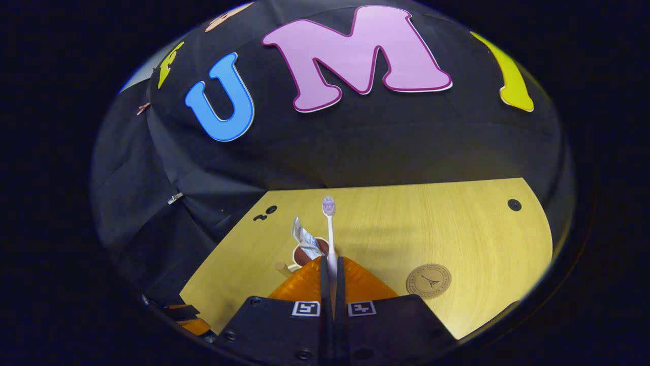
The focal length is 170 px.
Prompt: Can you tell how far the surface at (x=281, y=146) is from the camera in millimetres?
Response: 466

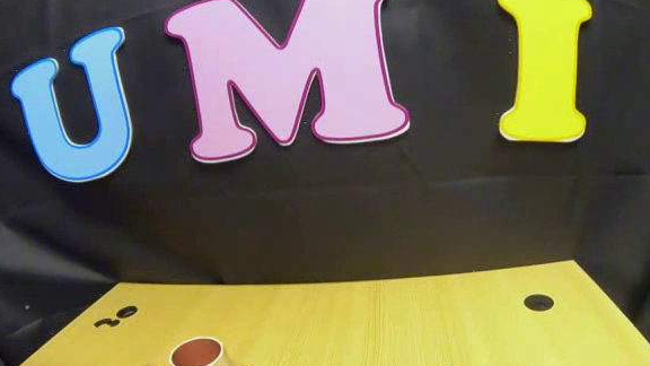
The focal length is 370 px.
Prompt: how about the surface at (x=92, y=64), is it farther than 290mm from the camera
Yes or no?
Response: Yes

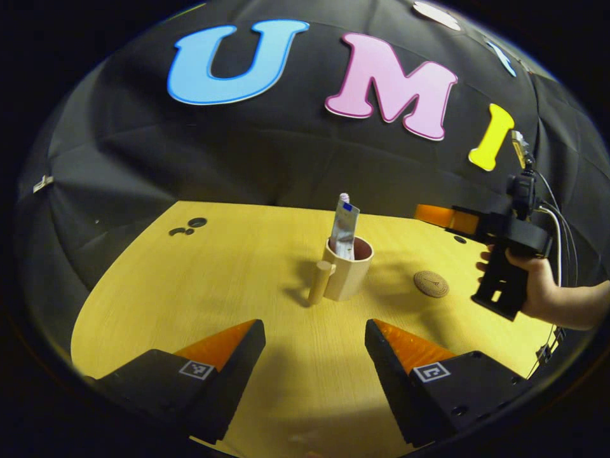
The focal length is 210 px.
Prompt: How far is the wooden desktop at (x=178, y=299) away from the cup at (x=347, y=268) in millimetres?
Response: 277

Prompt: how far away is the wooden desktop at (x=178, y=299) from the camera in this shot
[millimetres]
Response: 270

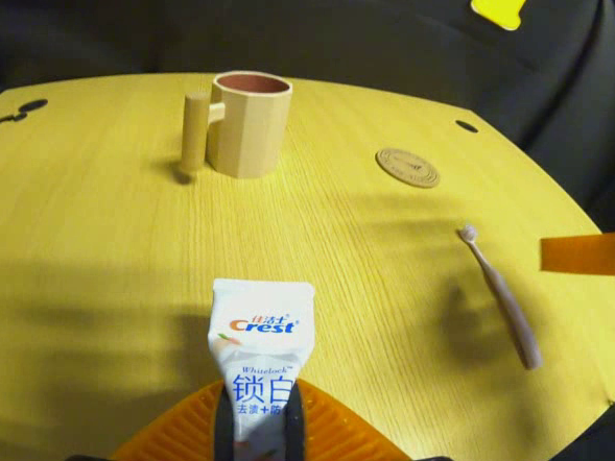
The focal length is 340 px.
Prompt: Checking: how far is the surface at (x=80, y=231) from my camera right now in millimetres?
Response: 230

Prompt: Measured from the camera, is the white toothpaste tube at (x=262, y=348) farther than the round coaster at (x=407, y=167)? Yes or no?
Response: No

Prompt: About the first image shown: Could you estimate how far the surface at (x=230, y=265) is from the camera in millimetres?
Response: 401

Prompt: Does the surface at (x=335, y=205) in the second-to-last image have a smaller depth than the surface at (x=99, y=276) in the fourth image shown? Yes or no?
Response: No

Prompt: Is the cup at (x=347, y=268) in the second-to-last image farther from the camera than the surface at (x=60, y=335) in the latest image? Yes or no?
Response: Yes

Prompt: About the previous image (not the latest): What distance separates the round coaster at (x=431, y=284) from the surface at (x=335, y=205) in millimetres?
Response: 366

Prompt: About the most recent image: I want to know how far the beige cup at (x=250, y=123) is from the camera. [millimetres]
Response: 285

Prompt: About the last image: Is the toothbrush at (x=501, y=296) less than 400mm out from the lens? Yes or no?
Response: Yes

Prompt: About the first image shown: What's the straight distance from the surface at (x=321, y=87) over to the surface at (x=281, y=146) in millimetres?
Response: 236

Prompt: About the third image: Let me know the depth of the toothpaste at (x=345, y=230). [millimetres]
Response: 282

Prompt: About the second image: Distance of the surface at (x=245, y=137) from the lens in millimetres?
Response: 570

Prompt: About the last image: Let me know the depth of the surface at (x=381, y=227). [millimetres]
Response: 322

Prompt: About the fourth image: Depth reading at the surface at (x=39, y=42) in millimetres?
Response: 349

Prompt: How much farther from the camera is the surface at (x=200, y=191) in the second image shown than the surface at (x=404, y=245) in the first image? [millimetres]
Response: 307

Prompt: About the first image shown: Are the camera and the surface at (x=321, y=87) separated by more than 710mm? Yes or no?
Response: No

